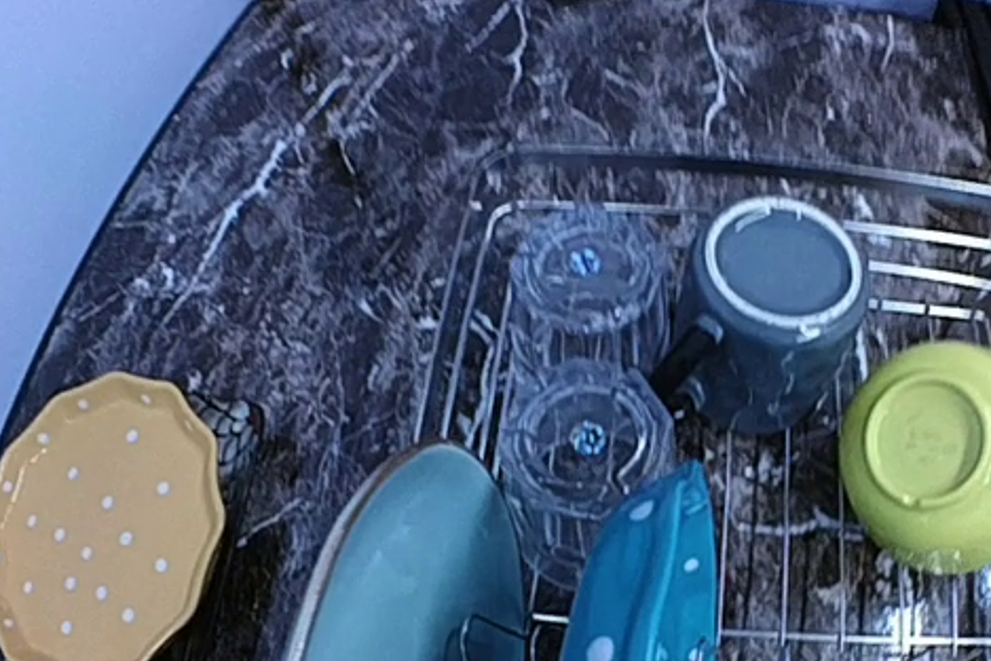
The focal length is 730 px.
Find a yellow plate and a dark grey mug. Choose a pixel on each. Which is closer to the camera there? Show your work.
Yellow plate: pixel (102, 520), depth ≈ 37.6 cm
Dark grey mug: pixel (774, 298), depth ≈ 29.2 cm
Comparison: 29.2 < 37.6
Answer: dark grey mug
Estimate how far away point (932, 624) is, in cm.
33.7
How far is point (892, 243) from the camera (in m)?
0.431
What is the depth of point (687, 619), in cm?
19.3
